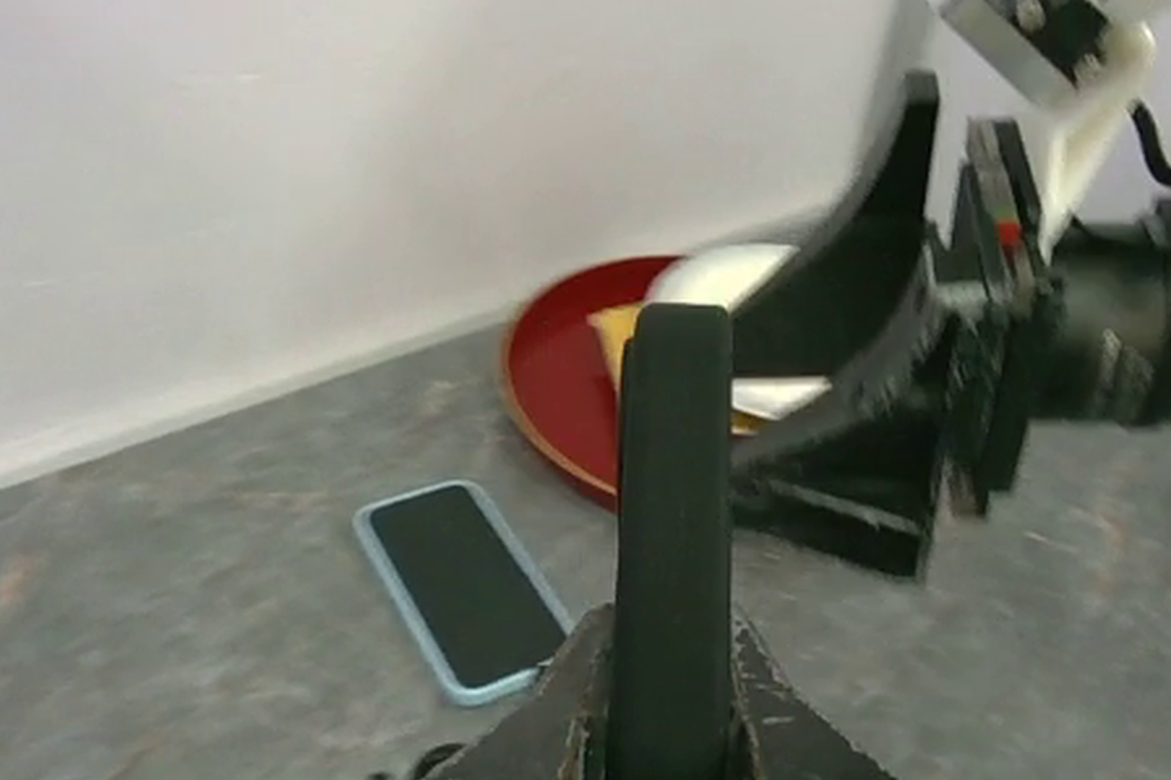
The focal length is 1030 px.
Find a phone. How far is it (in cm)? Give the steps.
Location: (489, 624)
Edge pixels: (405, 619), (526, 551)
Size in the image = √((526 − 405)² + (619 − 551)²) = 139 px
True size ≈ 7.9 cm
Depth = focal length × true size / size in the image = 1030 × 7.9 / 139 = 58.5 cm
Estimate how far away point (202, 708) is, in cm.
50.7
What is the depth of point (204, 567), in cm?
57.0
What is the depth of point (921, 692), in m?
0.574
